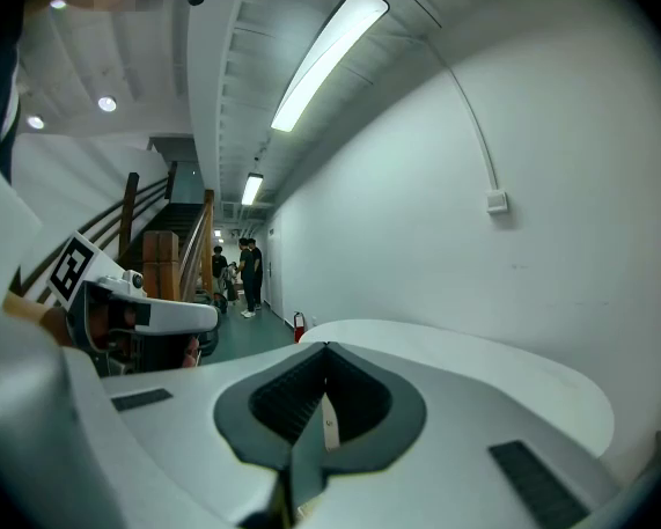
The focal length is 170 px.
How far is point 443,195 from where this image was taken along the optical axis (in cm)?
72.5

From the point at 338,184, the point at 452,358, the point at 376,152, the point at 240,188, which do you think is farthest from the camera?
the point at 240,188

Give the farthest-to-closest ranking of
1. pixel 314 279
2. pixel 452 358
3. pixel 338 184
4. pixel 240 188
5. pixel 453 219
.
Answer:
pixel 240 188 → pixel 314 279 → pixel 338 184 → pixel 453 219 → pixel 452 358

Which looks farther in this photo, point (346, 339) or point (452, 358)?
point (346, 339)

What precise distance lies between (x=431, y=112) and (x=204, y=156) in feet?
7.42

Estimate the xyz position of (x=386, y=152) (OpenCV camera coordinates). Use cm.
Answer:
(36.4, -73.3, 99.5)

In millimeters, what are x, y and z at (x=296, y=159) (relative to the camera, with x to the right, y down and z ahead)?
(-469, -1463, 2187)

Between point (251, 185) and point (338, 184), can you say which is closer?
point (338, 184)

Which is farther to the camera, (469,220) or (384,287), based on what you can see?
(384,287)

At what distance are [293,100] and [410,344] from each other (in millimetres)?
1552

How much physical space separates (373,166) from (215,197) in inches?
118.60

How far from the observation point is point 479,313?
24.06 inches

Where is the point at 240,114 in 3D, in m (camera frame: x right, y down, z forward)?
(-0.873, -1.439, 1.249)

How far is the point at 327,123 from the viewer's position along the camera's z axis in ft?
4.98

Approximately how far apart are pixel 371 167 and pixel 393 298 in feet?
2.97

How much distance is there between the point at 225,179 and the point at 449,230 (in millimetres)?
3204

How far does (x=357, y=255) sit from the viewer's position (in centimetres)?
131.2

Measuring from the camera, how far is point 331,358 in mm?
101

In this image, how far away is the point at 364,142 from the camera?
1154mm

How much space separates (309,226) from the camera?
2.00 metres

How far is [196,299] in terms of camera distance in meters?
1.86

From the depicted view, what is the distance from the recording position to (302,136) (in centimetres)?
170.3

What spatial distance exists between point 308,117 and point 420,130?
1.21 m
